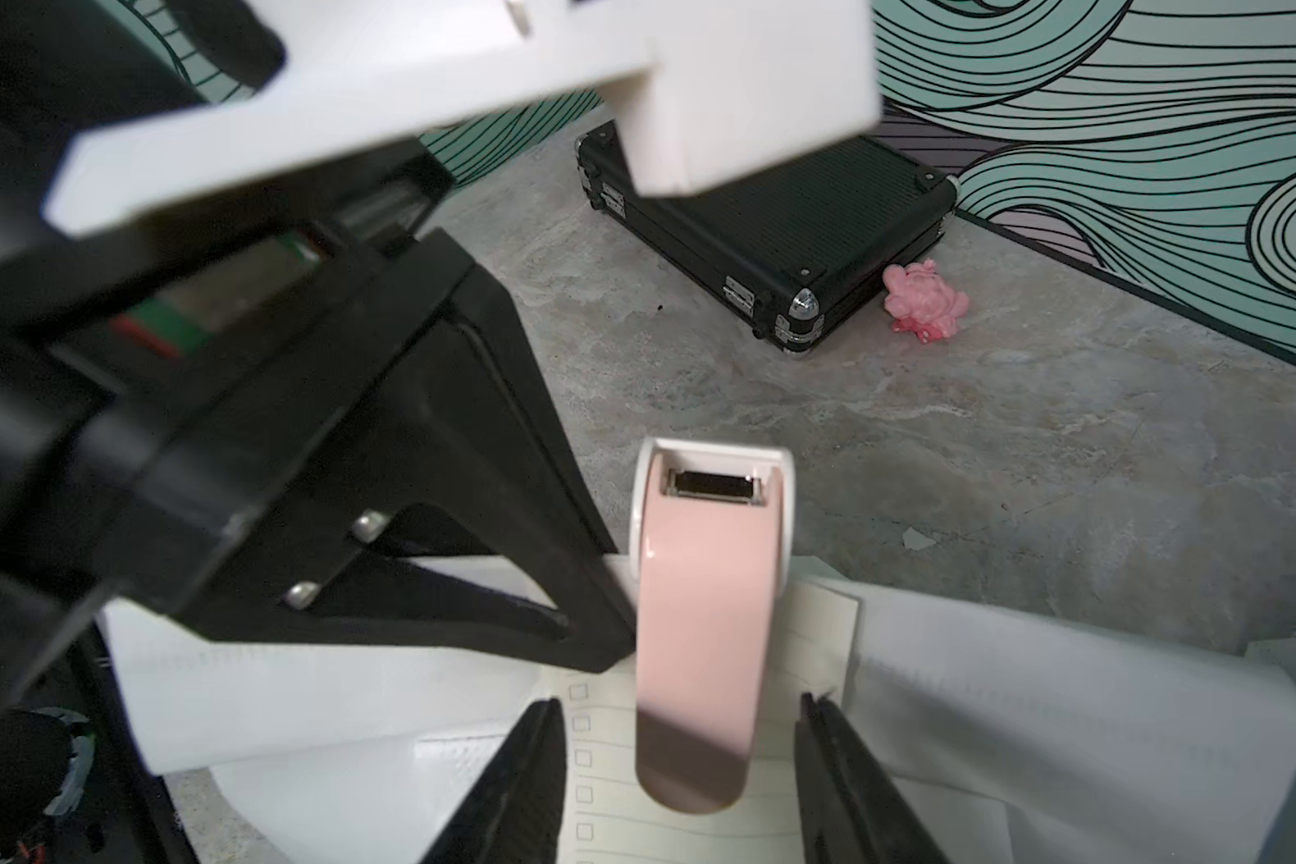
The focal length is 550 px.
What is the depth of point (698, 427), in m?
0.421
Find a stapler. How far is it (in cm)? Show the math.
Position in the image: (700, 639)
Edges: (689, 813), (718, 444)
Size in the image = √((718 - 689)² + (813 - 444)²) = 370 px
Actual size ≈ 7.3 cm
Depth = focal length · actual size / size in the image = 550 · 7.3 / 370 = 10.9 cm
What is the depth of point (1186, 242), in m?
0.465
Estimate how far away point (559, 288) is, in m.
0.510
